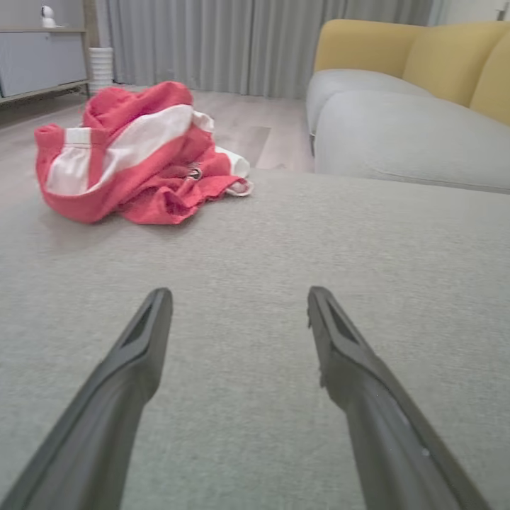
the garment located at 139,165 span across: 7.5in
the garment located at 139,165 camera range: 13.0in
